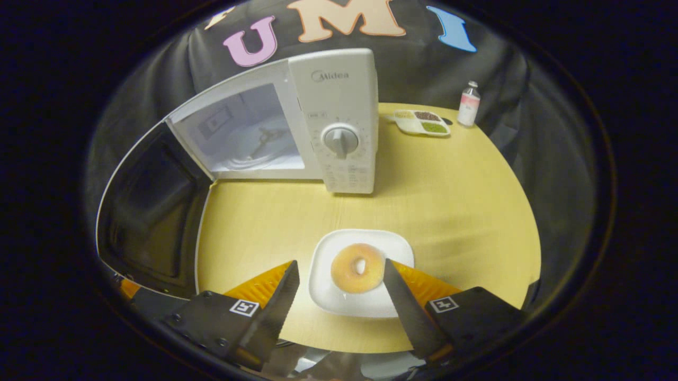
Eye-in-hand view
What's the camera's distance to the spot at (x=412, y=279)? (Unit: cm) 10.2
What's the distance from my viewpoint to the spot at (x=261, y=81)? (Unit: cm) 15.1
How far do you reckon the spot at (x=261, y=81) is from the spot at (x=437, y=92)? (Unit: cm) 61.1
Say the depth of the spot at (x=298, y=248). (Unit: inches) 9.9
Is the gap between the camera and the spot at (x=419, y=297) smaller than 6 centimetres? No
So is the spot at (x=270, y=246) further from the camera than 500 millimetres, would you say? No
